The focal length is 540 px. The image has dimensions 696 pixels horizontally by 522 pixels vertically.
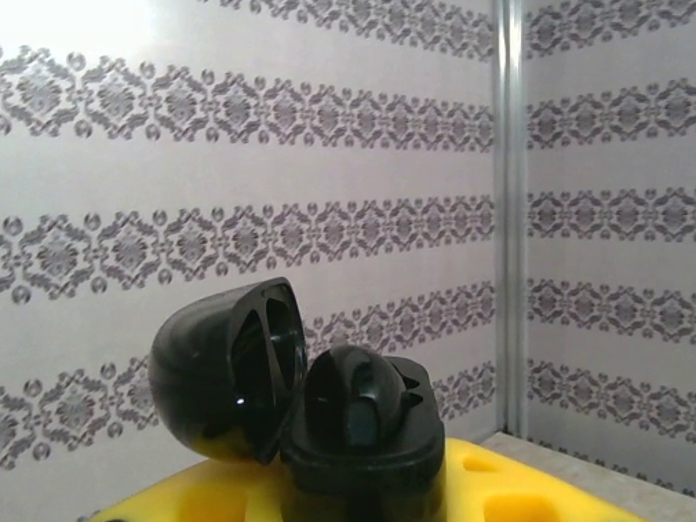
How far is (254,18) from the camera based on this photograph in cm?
56.7

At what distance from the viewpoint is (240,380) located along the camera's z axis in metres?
0.069

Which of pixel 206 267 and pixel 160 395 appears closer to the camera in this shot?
pixel 160 395

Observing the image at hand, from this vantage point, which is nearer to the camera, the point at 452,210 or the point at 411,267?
the point at 411,267

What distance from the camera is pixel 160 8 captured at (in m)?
0.505

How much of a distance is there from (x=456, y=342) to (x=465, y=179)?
0.244 m

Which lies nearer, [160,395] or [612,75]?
[160,395]

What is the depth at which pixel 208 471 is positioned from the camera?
0.077 meters

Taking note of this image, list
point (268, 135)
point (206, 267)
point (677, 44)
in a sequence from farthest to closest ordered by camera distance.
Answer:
1. point (677, 44)
2. point (268, 135)
3. point (206, 267)

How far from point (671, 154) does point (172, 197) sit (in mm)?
604

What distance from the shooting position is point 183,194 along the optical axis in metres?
0.529

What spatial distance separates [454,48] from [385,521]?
2.620 feet

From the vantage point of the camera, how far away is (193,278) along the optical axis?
0.540 metres

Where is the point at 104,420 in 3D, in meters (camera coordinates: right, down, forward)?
(-0.220, 0.144, 0.490)

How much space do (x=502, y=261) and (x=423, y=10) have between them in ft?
1.283

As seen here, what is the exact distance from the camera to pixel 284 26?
1.940ft

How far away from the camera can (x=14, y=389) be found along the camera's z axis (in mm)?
444

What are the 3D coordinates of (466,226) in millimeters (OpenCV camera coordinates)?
(178, -52, 812)

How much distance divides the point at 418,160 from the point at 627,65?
30.3cm

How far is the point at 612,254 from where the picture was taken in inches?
29.45

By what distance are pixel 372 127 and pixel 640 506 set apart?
559 mm

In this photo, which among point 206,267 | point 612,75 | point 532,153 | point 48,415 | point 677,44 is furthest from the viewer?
point 532,153

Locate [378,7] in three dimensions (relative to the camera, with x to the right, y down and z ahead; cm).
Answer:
(3.8, -31.6, 67.6)
